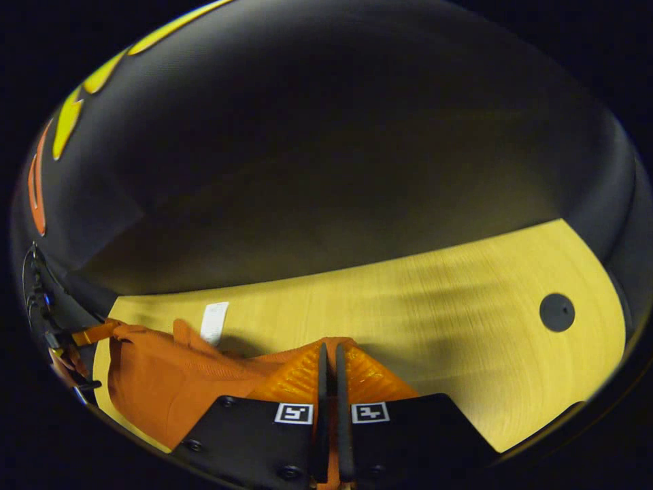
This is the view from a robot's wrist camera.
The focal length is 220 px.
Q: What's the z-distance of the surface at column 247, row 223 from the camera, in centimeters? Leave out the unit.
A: 19.1
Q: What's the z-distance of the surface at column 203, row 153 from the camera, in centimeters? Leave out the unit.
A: 12.6
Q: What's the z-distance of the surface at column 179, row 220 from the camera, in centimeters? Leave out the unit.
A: 17.8
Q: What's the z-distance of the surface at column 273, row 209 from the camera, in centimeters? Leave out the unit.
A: 17.9
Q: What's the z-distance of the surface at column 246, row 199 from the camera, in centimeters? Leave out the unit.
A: 16.7
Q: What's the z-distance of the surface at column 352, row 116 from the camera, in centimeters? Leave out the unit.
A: 11.5
